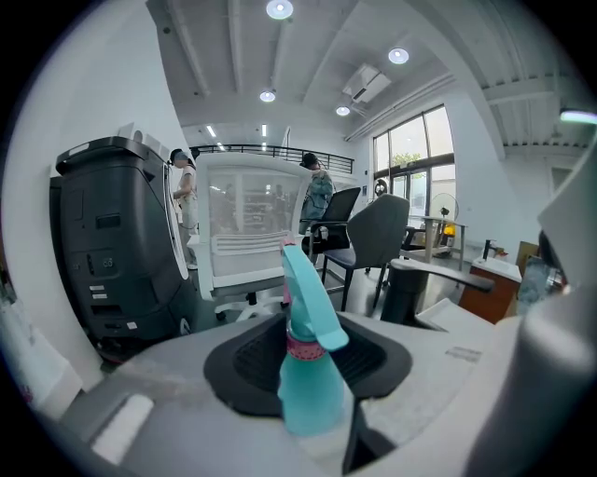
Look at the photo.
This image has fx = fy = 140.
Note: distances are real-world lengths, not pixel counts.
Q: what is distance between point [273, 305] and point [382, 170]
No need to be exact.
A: Approximately 562 centimeters
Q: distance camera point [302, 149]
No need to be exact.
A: Approximately 501 centimeters
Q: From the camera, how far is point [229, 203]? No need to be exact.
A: Approximately 46 centimeters
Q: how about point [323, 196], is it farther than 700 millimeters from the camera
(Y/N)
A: Y
